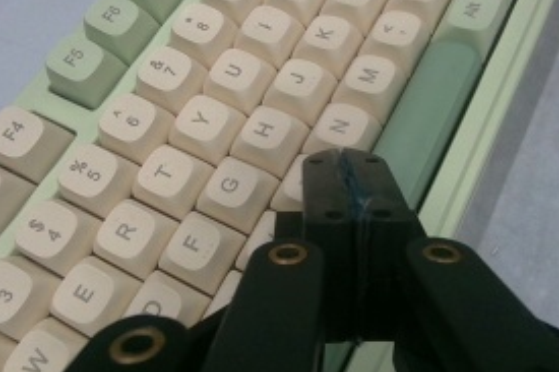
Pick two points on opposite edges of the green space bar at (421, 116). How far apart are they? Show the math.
Physical size ≈ 1.7 cm
Edge pixels: (396, 105), (452, 131)
Size in the image = sqrt((452 - 396)^2 + (131 - 105)^2) = 62 px
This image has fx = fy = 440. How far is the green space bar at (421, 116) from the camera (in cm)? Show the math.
Depth = focal length * physical size / size in the image = 440 * 1.7 / 62 = 12.1 cm
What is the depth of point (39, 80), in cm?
14.4
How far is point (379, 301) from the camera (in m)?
0.086
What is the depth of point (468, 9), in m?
0.135
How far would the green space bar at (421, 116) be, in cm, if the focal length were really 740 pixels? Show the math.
Depth = focal length * physical size / size in the image = 740 * 1.7 / 62 = 20.3 cm
